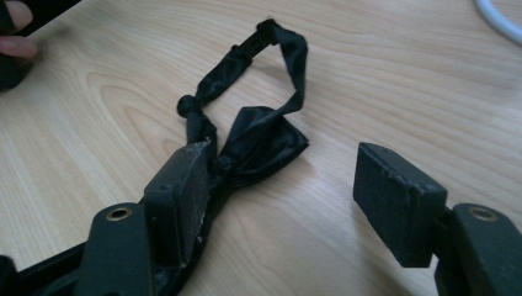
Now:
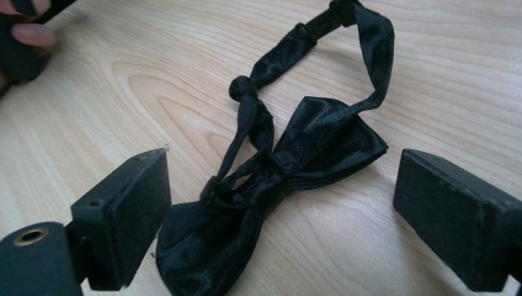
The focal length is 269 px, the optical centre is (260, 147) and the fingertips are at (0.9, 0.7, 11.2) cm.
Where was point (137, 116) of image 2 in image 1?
[104, 123]
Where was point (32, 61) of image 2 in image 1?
[13, 70]
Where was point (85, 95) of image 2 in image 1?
[60, 103]
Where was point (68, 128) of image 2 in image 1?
[41, 133]
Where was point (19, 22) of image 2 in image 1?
[1, 35]
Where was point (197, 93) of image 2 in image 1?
[159, 103]
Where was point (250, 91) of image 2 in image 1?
[195, 108]
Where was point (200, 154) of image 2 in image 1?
[155, 159]
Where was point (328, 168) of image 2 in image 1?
[263, 164]
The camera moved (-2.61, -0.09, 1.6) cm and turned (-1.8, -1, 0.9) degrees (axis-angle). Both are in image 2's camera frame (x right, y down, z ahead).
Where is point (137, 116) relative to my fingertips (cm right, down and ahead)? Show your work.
Match in image 1: (104, 123)
Lens distortion: small
Corrected for the turn = (104, 123) rotated by (1.8, 1, -0.9) degrees = (109, 117)
Shift in x = 109 − 137 = -28 px
Pixels from centre = 109 − 260 = -151 px
Depth = (focal length × move right − pixels from centre × move ahead) / shift = (269 × (-2.61) − (-151) × 1.6) / (-28) = (-702.09 − (-241.6)) / (-28) = -460.49 / (-28) = 16.4 cm
Right of the camera = (x − centre x) × depth / focal length = (137 − 260) × 16.4 / 269 = -7.5 cm
Down from the camera = (y − centre y) × depth / focal length = (116 − 147) × 16.4 / 269 = -1.9 cm
From the fingertips = (right, down, depth) − fingertips = (-7.5, -1.9, 16.4) − (0.9, 0.7, 11.2) = (-8.4, -2.6, 5.2) cm
Would the fingertips close on that exact spot? no
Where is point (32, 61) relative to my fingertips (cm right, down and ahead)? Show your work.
Match in image 1: (13, 70)
Lens distortion: small
Corrected for the turn = (13, 70) rotated by (1.8, 1, -0.9) degrees = (18, 66)
Shift in x = 18 − 32 = -14 px
Pixels from centre = 18 − 260 = -242 px
Depth = (focal length × move right − pixels from centre × move ahead) / shift = (269 × (-2.61) − (-242) × 1.6) / (-14) = (-702.09 − (-387.2)) / (-14) = -314.89 / (-14) = 22.5 cm
Right of the camera ≈ -19.3 cm
Down from the camera ≈ -7.3 cm
From the fingertips = (right, down, depth) − fingertips = (-19.3, -7.3, 22.5) − (0.9, 0.7, 11.2) = (-20.2, -8.0, 11.3) cm
Would the fingertips close on that exact spot? no
